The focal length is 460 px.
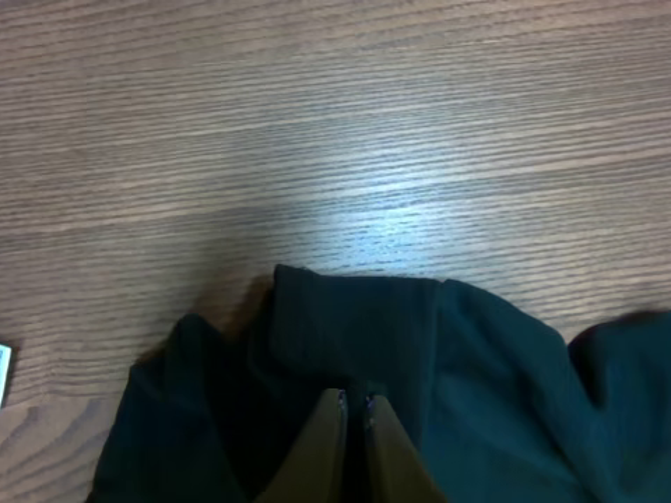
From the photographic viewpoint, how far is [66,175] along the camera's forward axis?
0.805 feet

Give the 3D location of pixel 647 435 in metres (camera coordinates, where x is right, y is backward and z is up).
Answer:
(0.176, -0.245, -0.104)

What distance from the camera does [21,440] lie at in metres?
0.242

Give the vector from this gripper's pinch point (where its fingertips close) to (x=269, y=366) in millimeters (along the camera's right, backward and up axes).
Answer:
(-38, -145, -27)

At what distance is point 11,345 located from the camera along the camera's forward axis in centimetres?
24.2

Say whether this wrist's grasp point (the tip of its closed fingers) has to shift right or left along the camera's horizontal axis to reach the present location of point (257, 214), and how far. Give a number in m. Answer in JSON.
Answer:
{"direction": "left", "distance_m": 0.045}

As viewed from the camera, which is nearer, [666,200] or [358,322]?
[358,322]

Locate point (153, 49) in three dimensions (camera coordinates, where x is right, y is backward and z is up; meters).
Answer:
(-0.098, -0.249, 0.109)

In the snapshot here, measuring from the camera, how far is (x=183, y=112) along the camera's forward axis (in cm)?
24.9

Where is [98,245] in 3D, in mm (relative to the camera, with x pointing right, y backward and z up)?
(-125, -246, 3)

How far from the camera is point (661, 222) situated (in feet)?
0.862

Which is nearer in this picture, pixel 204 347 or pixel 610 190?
pixel 204 347

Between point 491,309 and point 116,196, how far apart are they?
0.210 m

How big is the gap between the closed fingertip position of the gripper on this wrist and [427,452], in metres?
0.174

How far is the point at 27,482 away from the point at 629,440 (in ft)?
1.070

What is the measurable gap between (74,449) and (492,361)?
0.228 metres

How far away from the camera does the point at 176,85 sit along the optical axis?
0.249m

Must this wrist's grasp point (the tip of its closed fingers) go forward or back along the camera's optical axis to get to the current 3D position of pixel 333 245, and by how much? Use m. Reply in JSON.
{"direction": "forward", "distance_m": 0.157}

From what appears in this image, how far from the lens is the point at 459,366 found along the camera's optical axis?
0.248 m

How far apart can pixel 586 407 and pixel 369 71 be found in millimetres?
221

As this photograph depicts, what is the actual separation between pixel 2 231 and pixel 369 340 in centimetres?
20.1

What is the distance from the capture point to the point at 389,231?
0.254m

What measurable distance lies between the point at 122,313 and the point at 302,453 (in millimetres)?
209

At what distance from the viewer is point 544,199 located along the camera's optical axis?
25.9 centimetres
